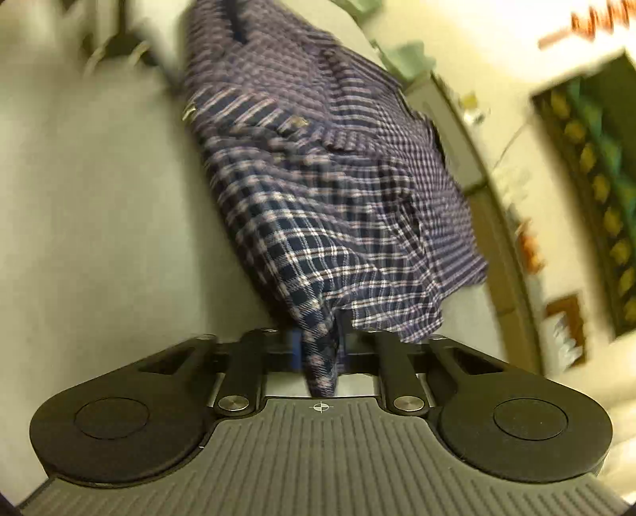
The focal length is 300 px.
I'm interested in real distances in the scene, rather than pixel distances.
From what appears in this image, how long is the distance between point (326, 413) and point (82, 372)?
121mm

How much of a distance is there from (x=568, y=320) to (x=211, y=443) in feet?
5.65

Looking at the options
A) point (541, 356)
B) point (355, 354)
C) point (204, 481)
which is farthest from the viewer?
point (541, 356)

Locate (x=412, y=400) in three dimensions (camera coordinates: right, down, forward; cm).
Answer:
(2.1, 3.2, 6.2)

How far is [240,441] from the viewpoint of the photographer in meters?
0.05

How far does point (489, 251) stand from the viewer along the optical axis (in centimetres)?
118.5

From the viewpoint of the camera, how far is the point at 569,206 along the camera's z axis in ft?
3.72

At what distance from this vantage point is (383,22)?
68.04 inches

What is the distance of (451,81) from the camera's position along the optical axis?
4.914ft

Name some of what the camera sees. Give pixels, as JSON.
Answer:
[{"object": "shirt", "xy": [318, 222]}]

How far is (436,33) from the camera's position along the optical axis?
1482 mm

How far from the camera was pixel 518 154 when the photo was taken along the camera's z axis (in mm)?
1303

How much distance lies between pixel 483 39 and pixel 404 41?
2.018 feet

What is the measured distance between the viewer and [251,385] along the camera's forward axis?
0.224ft

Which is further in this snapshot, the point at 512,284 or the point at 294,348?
the point at 512,284

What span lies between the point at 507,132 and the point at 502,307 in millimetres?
993

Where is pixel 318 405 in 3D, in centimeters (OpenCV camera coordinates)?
(-0.1, 3.2, 6.3)

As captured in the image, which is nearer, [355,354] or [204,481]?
[204,481]
